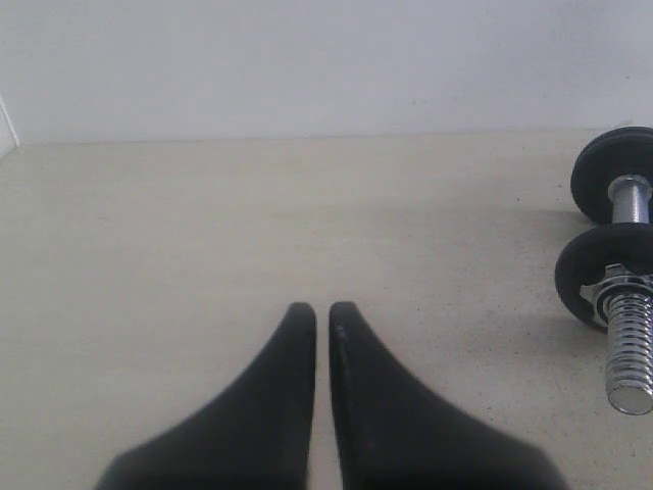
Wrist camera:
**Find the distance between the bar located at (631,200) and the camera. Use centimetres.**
39.7 centimetres

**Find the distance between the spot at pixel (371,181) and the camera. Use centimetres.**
54.9 centimetres

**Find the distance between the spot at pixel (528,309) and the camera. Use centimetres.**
36.9 centimetres

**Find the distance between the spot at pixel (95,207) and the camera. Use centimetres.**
52.4 centimetres

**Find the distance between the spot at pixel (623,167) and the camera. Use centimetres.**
41.7 centimetres

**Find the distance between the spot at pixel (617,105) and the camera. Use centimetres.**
62.5 centimetres

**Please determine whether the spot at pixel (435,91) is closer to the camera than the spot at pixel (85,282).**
no

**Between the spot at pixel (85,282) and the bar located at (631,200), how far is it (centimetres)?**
44.3 centimetres

